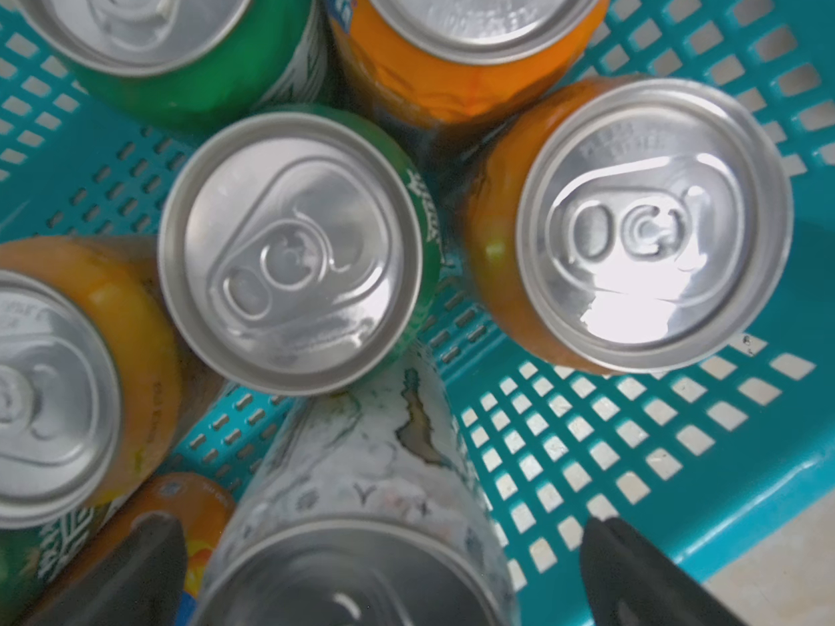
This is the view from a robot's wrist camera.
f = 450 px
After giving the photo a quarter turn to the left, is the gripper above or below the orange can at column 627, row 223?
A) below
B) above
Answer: A
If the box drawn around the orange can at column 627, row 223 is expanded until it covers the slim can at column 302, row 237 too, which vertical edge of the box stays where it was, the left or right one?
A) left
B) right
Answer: B
